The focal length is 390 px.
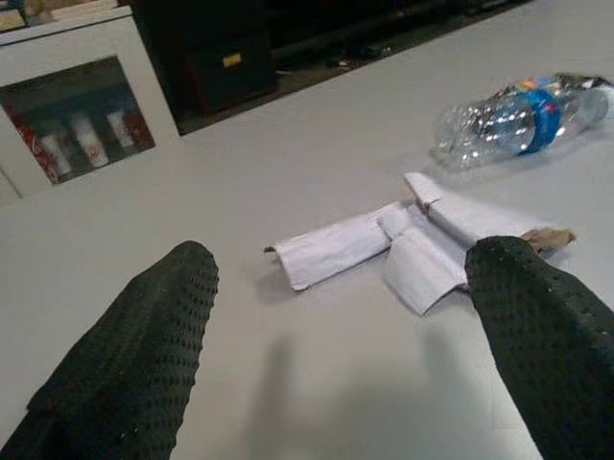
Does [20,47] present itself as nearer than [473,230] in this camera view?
No

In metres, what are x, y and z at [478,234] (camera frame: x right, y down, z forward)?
(0.096, 0.002, 0.222)

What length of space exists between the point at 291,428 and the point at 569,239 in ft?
0.57

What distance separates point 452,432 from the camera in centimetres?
15.0

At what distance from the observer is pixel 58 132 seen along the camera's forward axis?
84.8cm

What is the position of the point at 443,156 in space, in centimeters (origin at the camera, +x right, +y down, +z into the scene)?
(10.9, -6.1, 31.6)

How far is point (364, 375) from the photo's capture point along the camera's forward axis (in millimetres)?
179

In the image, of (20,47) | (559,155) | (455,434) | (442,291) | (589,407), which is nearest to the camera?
(589,407)

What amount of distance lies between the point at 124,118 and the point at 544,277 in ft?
3.30

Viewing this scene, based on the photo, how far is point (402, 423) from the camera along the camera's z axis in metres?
0.16

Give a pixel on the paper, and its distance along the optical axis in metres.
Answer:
(384, 243), 0.247 metres

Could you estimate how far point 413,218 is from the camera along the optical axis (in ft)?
0.83

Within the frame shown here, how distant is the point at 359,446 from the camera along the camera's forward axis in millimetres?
153

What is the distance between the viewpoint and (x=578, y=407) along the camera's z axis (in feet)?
0.20

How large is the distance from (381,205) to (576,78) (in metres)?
0.23

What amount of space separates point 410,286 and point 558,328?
152 millimetres

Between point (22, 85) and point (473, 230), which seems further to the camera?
point (22, 85)

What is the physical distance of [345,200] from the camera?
30.9 cm
